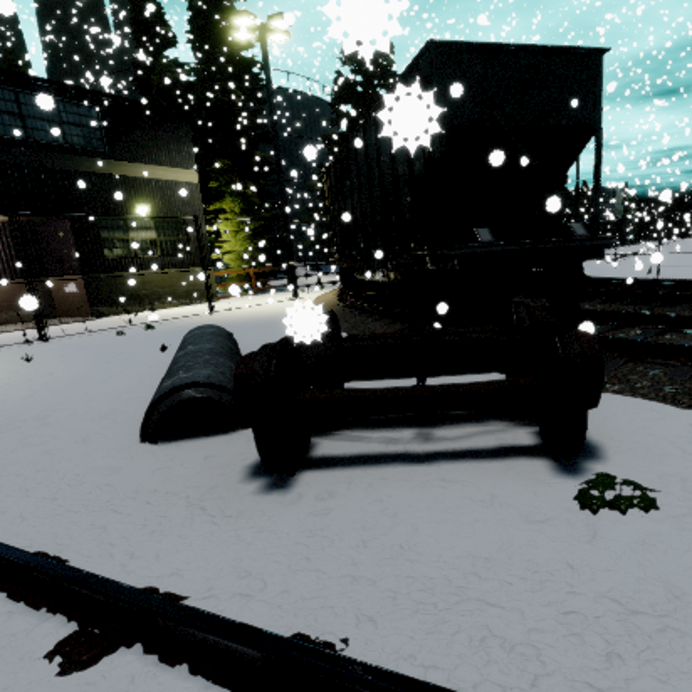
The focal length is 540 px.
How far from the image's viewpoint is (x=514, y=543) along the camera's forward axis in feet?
8.73

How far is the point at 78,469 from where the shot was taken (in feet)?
15.4

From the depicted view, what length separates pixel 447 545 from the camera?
2731 millimetres

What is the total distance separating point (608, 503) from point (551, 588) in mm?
889

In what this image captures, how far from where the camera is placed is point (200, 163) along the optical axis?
114 ft

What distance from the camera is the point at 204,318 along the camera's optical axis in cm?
1790

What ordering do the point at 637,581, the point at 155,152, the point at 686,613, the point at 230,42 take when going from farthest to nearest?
the point at 230,42, the point at 155,152, the point at 637,581, the point at 686,613

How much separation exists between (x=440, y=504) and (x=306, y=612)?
131 centimetres

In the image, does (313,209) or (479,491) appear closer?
(479,491)

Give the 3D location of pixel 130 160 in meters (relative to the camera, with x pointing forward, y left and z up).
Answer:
(22.59, 7.93, 6.82)

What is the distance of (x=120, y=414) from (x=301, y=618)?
493 centimetres

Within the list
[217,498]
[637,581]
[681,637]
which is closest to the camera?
[681,637]

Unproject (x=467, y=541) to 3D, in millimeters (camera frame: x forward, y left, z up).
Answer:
(2754, -660, -1065)

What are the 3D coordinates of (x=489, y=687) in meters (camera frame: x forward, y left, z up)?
(1.60, -0.47, -1.12)

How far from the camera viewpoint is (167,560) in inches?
110

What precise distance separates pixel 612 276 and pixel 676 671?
69.6 ft

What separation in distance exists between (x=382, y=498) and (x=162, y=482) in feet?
5.73

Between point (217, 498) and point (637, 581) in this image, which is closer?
point (637, 581)

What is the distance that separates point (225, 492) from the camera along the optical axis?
3.83 metres

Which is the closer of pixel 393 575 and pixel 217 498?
pixel 393 575

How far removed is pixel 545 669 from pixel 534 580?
0.68 m

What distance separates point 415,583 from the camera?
2.35m

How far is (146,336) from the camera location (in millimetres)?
14064
